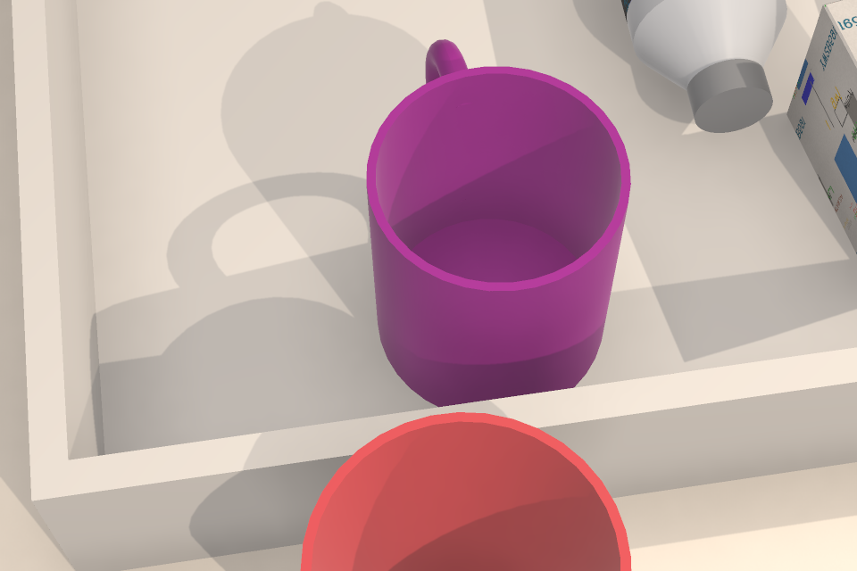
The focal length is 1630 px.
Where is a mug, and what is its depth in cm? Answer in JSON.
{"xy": [494, 217], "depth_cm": 62.4}
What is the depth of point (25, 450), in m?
0.590
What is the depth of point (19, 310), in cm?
61.6
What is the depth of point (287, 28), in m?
0.673
